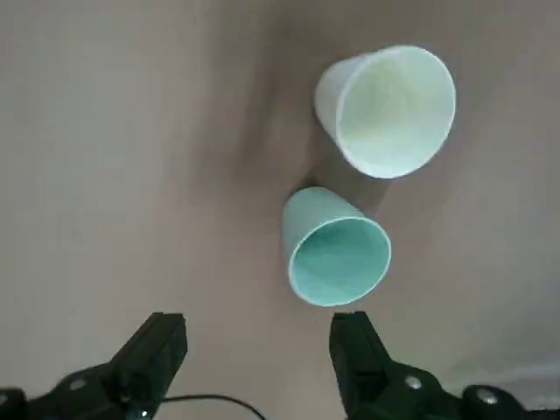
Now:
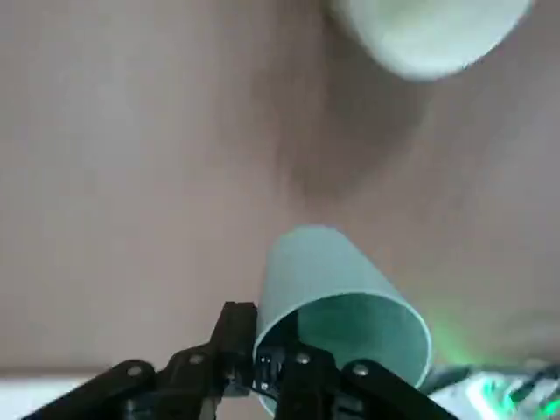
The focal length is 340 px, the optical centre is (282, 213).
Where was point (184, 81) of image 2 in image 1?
[207, 156]
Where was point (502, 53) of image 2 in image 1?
[439, 154]
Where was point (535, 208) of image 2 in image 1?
[469, 269]
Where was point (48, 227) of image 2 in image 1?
[72, 261]
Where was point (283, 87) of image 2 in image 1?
[280, 166]
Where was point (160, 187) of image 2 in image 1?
[174, 234]
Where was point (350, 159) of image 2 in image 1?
hidden
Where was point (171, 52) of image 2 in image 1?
[201, 135]
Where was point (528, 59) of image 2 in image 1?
[456, 159]
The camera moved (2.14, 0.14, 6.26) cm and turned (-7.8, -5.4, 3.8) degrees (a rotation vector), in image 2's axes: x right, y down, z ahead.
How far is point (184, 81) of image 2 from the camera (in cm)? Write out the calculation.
Same point in image 1: (207, 156)
Lens distortion: small
Without the rotation = (207, 156) rotated by (7.8, 5.4, -3.8) degrees = (233, 113)
Shift in x = 233 - 184 = 49 px
Pixels from centre = 233 - 282 = -49 px
Depth = (focal length × move right - pixels from centre × move ahead) / shift = (340 × 2.14 - (-49) × 6.26) / 49 = (727.6 - (-306.74)) / 49 = 1034.34 / 49 = 21.1 cm
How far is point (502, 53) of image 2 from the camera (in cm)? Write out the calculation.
Same point in image 1: (439, 154)
Lens distortion: small
Without the rotation = (439, 154) rotated by (7.8, 5.4, -3.8) degrees = (480, 88)
Shift in y = 88 - 53 = 35 px
Pixels from centre = 88 - 213 = -125 px
Depth = (focal length × move down - pixels from centre × move ahead) / shift = (340 × 0.14 - (-125) × 6.26) / 35 = (47.6 - (-782.5)) / 35 = 830.1 / 35 = 23.7 cm
